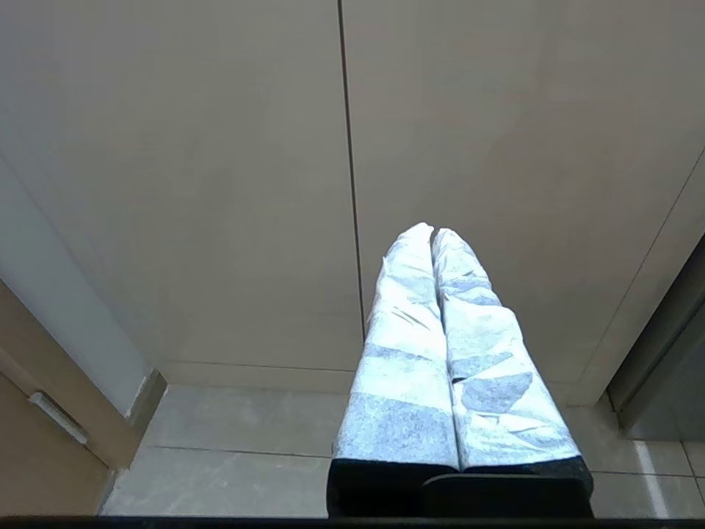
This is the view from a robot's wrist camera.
From where this photo was taken, how far away is pixel 275,502, in millimetres? No need to be exact.
Answer:
1045 mm.
what's the real distance pixel 189,504 to pixel 23,335
Measure in millimetres. No need to be exact.
Answer:
543 mm.
depth of the cabinet doors at 211,184
Measure in millimetres. No need to be exact.
Answer:
754 mm.
